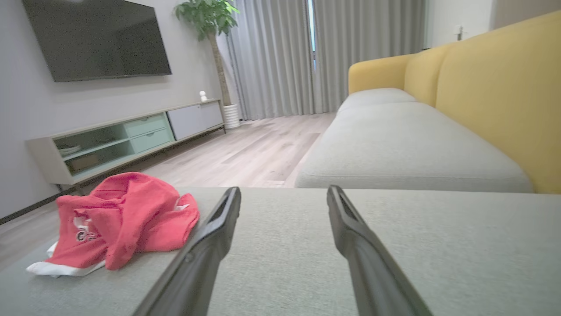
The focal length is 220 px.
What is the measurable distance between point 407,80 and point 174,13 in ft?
9.434

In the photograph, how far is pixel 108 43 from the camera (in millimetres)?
1892

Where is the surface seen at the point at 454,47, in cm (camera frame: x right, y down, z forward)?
(93.3, -68.8, 112.0)

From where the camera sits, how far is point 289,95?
12.071 feet

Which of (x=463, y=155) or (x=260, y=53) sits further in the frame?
(x=260, y=53)

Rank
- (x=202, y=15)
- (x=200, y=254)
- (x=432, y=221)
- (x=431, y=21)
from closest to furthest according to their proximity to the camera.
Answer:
(x=200, y=254), (x=432, y=221), (x=431, y=21), (x=202, y=15)

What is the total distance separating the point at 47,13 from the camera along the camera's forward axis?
1.461 metres

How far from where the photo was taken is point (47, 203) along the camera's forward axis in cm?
160.6

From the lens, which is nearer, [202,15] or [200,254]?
[200,254]

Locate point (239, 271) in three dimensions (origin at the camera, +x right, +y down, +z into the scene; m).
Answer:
(-0.050, 0.114, 0.258)

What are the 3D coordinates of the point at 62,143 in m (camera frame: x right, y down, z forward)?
(-1.642, -0.243, 1.560)

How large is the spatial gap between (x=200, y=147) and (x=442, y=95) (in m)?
2.347

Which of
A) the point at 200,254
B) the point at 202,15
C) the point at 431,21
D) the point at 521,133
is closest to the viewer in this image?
the point at 200,254

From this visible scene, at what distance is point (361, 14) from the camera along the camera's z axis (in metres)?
2.901

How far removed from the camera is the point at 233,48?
367.2cm

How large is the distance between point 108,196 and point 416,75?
2132mm

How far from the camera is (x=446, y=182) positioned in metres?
0.483

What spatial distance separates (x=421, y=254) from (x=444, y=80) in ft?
4.358

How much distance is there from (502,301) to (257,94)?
13.252 feet

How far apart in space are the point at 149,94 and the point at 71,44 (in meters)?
0.812

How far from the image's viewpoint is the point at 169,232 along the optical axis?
1.047ft

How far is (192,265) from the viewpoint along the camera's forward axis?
0.233 ft

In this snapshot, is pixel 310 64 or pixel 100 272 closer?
pixel 100 272
